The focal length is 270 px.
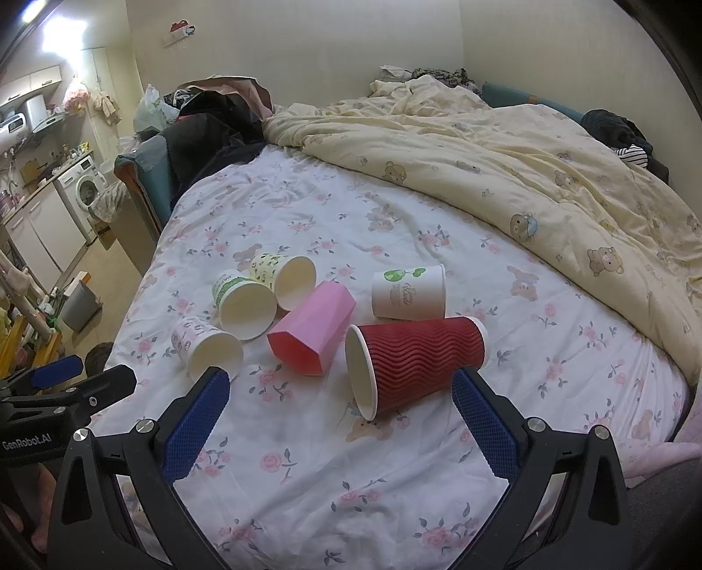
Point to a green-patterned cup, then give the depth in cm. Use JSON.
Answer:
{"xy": [241, 302], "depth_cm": 28.9}

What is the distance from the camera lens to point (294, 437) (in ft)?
0.764

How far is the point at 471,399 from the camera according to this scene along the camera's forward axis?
90mm

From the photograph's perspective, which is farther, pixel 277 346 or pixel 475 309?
pixel 475 309

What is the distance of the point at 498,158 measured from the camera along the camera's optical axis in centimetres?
48.1

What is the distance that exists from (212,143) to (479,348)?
41.42 inches

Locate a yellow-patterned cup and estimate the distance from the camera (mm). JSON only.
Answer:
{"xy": [285, 276], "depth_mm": 316}

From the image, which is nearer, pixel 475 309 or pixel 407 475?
pixel 407 475

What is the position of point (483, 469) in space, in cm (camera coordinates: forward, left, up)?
(17.4, -12.6, -15.6)

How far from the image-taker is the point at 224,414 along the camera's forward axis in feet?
0.820

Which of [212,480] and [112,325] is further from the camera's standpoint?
[112,325]

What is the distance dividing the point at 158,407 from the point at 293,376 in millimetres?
175

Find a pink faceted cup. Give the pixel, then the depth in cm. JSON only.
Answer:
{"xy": [314, 333], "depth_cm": 25.5}

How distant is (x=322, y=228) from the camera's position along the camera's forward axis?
0.474 m

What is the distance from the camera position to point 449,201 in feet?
1.501

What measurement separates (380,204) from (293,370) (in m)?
0.357

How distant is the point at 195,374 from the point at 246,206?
409 mm

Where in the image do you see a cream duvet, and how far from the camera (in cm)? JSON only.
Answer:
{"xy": [527, 166], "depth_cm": 46.2}

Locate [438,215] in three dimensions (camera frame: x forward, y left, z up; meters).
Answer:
(0.441, -0.174, 0.134)

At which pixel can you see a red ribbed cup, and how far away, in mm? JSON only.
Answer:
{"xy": [421, 359], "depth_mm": 208}

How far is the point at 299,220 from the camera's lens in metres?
0.499

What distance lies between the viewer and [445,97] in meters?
0.899
